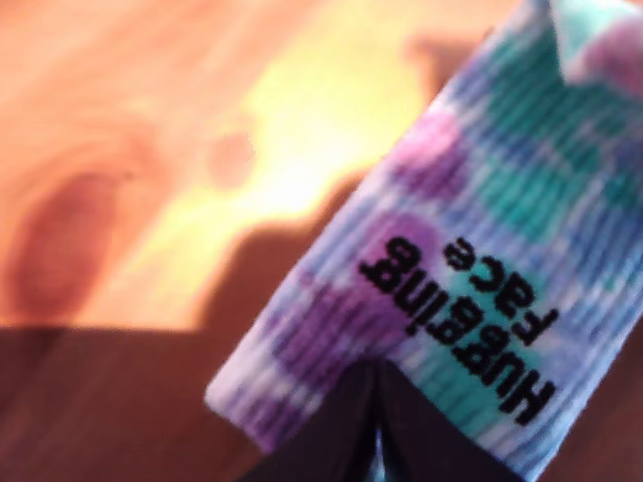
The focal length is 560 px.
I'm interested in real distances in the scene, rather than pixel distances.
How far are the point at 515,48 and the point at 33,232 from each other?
0.382 ft

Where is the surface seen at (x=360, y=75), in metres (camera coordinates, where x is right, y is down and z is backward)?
(0.010, -0.043, -0.145)

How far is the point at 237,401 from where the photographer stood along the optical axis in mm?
118

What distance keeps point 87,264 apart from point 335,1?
89 mm

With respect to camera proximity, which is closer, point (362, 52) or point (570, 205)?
point (570, 205)

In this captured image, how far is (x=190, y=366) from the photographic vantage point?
0.13 metres

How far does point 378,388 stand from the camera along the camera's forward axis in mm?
115

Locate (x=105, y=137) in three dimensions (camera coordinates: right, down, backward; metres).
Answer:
(-0.050, -0.024, -0.135)

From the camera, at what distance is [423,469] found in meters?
0.08

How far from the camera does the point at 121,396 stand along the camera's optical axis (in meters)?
0.13

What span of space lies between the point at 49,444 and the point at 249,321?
1.96 inches

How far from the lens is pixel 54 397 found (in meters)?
0.13

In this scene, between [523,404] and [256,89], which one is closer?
[523,404]

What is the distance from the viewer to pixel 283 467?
84mm

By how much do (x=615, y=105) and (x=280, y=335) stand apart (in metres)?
0.09

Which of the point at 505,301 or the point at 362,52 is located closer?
the point at 505,301

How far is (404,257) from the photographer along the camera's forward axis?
122mm

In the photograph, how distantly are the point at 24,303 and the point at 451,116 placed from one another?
104mm

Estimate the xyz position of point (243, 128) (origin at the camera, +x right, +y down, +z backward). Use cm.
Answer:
(-1.9, -2.7, -14.0)

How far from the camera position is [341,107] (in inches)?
5.66

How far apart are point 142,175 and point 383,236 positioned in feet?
0.19
